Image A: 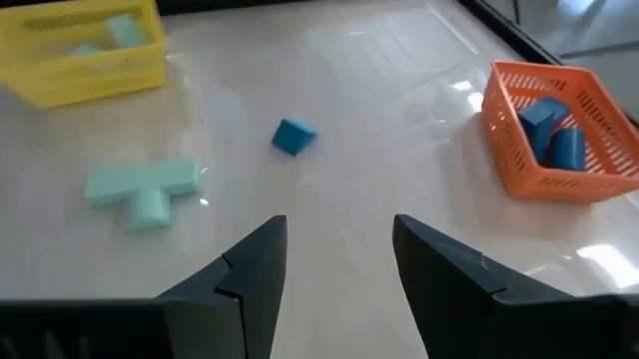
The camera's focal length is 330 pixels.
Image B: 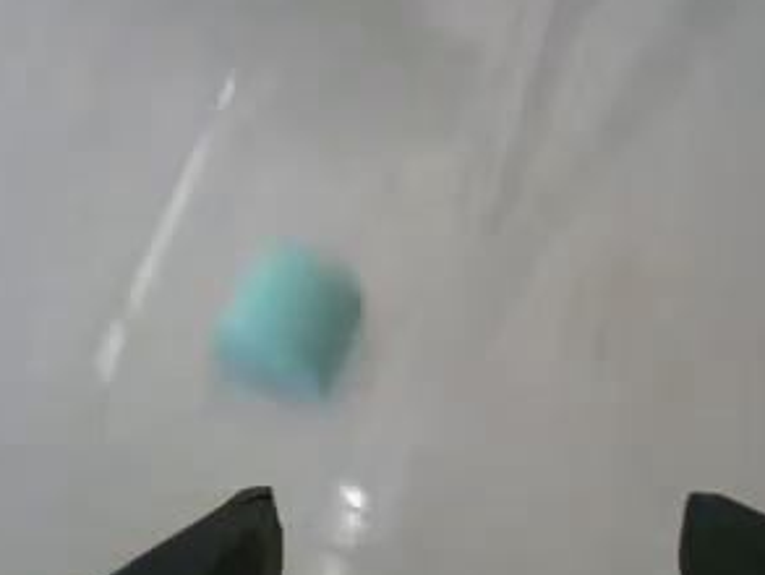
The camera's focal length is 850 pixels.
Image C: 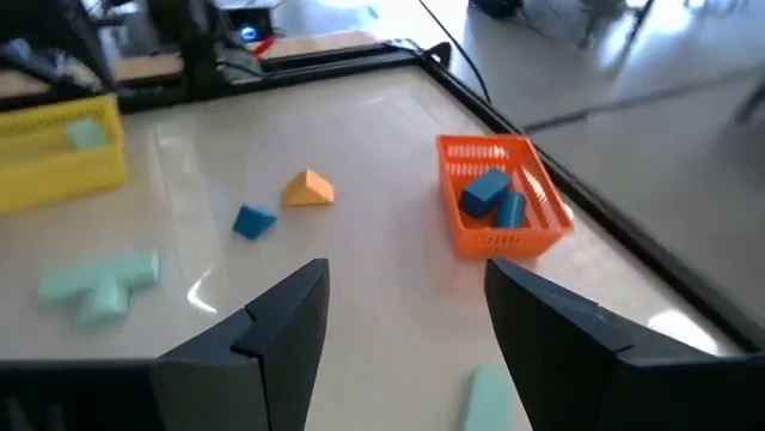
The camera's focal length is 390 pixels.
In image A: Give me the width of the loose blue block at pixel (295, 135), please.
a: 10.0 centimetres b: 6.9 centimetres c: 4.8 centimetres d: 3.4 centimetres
d
